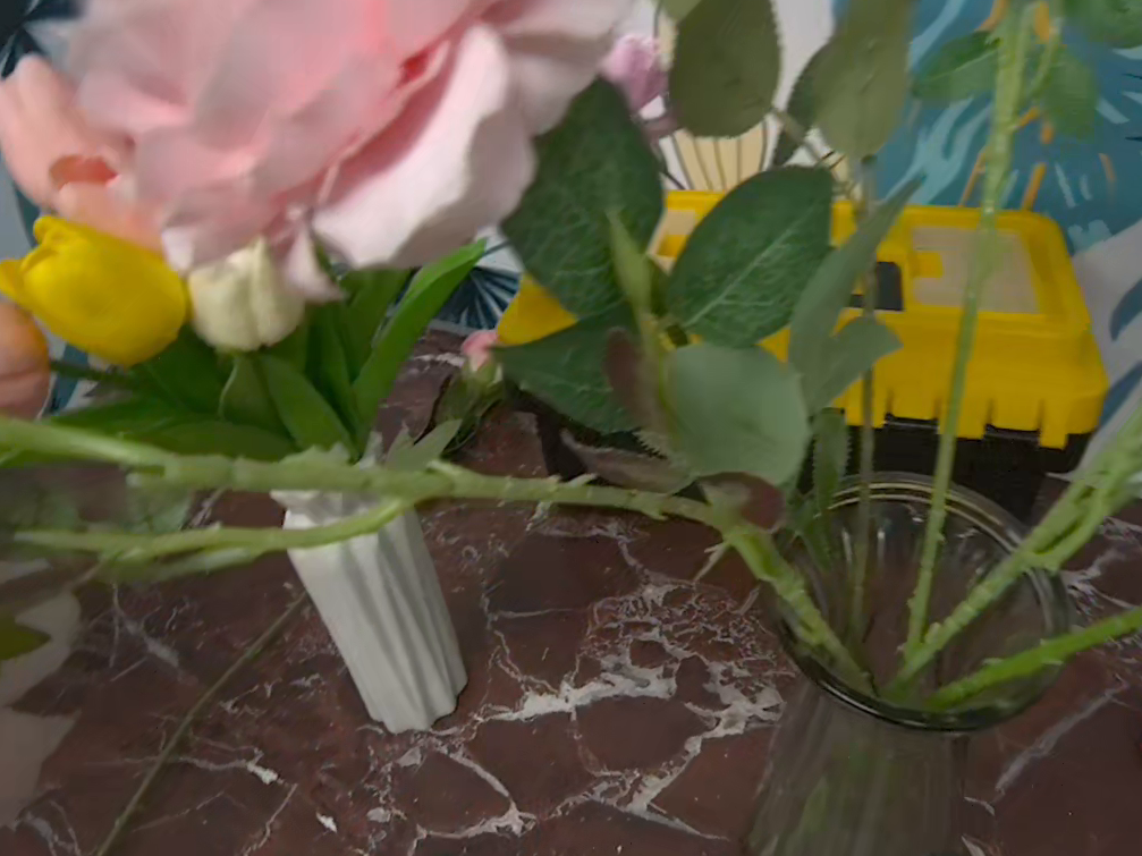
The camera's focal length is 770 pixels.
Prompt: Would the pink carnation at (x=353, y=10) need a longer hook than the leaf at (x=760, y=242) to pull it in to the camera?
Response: No.

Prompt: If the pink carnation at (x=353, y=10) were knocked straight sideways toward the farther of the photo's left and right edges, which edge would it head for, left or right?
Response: Right.

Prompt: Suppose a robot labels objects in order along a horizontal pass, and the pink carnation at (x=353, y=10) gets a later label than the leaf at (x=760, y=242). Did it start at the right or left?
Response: Right.

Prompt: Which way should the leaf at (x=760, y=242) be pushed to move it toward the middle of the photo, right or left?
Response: Left.

